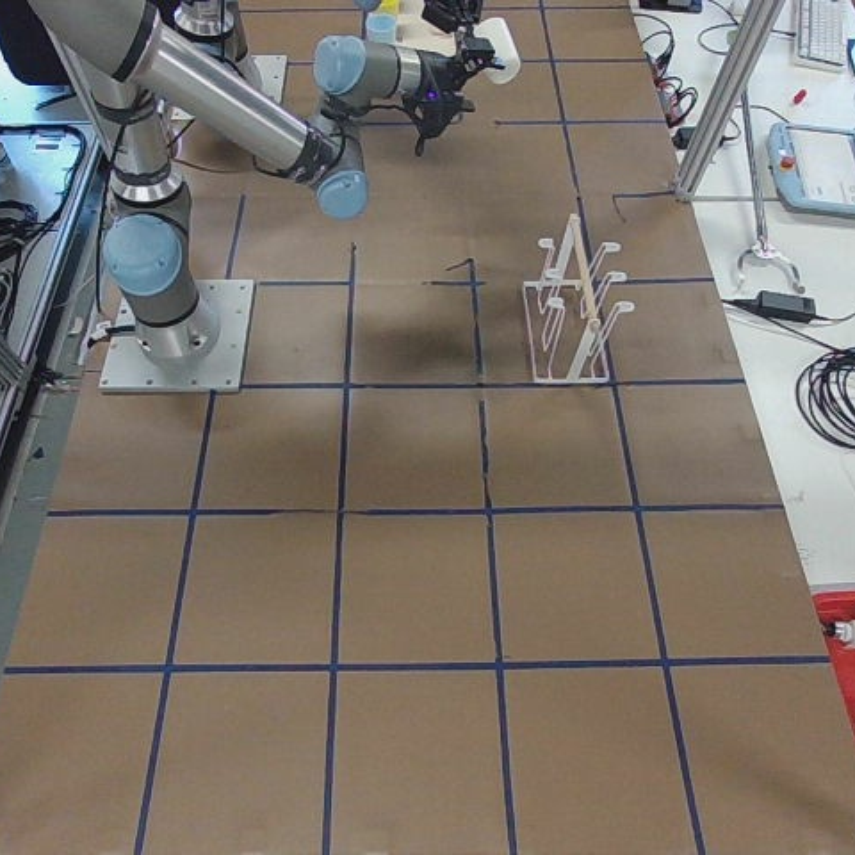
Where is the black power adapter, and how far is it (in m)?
(793, 307), 1.342 m
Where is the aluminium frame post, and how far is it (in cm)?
(754, 34), 109.9 cm
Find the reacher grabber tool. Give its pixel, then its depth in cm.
(763, 252), 141.1 cm
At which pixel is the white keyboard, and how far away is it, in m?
(820, 36), 1.765 m
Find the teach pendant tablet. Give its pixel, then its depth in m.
(829, 171), 1.524 m
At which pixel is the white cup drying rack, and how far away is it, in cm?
(585, 323), 102.5 cm
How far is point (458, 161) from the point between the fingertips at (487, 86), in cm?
34.6
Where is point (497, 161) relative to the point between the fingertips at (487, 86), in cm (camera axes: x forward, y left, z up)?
34.3, -6.5, 0.5
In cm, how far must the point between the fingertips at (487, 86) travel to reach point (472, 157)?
35.4
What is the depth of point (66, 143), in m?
2.51
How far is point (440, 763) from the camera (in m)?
0.89
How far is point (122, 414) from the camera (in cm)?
115.4
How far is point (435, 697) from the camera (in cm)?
92.6
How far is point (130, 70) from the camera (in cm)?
75.8
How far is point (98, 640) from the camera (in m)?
0.96
